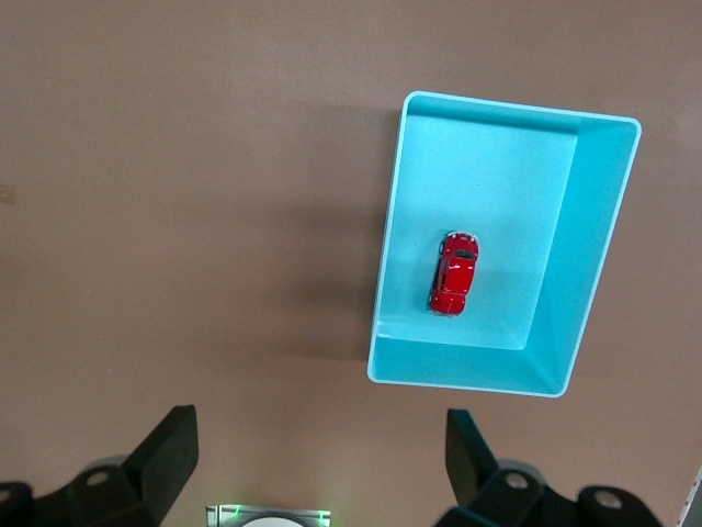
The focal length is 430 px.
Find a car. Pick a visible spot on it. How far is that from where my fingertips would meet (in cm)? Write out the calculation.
Where the fingertips would meet: at (325, 419), depth ~ 16.4 cm
Car: at (453, 272), depth ~ 52.2 cm
Ahead = object depth - fingertip depth = 52.2 - 16.4 = 35.8 cm
Right of the fingertips ~ 13.3 cm
Down from the fingertips ~ -5.0 cm
Distance = sqrt(ahead**2 + right**2 + down**2) = sqrt(35.8**2 + 13.3**2 + (-5.0)**2) = 38.5 cm
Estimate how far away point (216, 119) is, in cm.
50.3
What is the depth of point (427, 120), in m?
0.507
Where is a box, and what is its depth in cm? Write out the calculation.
Location: (598, 242)
Edge pixels: (386, 235), (603, 263)
Size in the image = sqrt((603 - 386)**2 + (263 - 235)**2) = 219 px
Physical size ~ 24.9 cm
Distance = focal length * physical size / size in the image = 430 * 24.9 / 219 = 48.9 cm
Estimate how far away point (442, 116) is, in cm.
50.2
